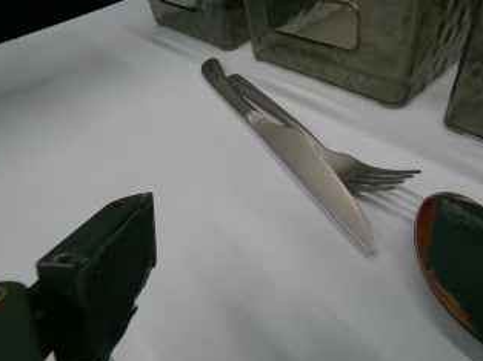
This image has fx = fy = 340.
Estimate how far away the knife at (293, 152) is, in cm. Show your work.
Real size: about 2.0 cm
Edges: (283, 162), (306, 140)
Apparent size = sqrt((306 - 283)^2 + (162 - 140)^2) = 32 px
Distance = focal length * real size / apparent size = 340 * 2.0 / 32 = 21.2 cm
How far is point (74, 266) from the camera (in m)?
0.061
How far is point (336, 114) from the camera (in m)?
0.227
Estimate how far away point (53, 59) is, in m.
0.390
